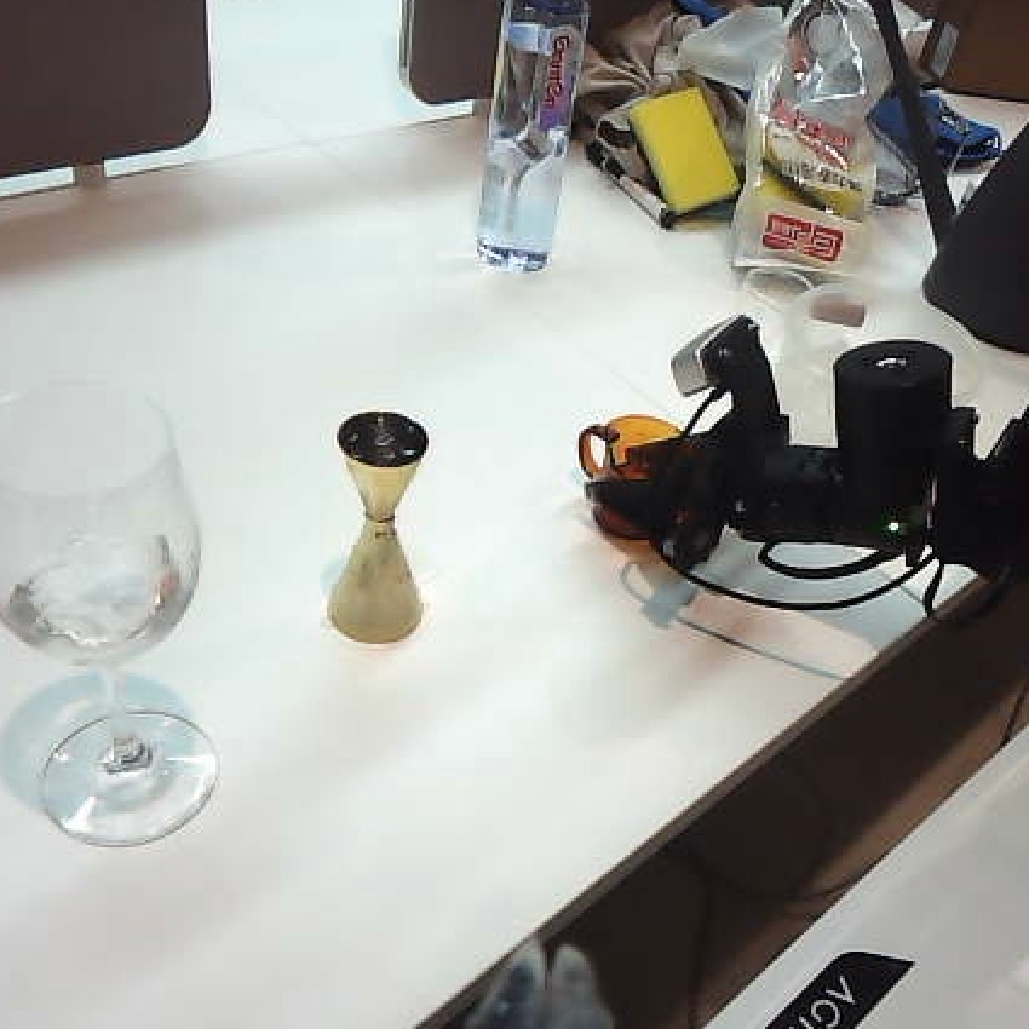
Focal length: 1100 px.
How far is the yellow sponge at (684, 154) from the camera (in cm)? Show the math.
Actual size ~ 10.2 cm
Opposite edges: (662, 99), (705, 204)
Size in pixels = sqrt((705 - 662)**2 + (204 - 99)**2) = 113 px
Depth = focal length * actual size / size in pixels = 1100 * 10.2 / 113 = 99.3 cm
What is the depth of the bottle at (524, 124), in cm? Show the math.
Actual size ~ 6.1 cm
Opposite edges: (491, 120), (570, 130)
Size in pixels = sqrt((570 - 491)**2 + (130 - 120)**2) = 80 px
Depth = focal length * actual size / size in pixels = 1100 * 6.1 / 80 = 83.9 cm
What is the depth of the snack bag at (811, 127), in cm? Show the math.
Actual size ~ 10.8 cm
Opposite edges: (746, 119), (869, 135)
Size in pixels = sqrt((869 - 746)**2 + (135 - 119)**2) = 124 px
Depth = focal length * actual size / size in pixels = 1100 * 10.8 / 124 = 95.8 cm
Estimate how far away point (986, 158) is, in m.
1.269
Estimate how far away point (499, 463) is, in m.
0.733
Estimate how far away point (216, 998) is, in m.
0.453
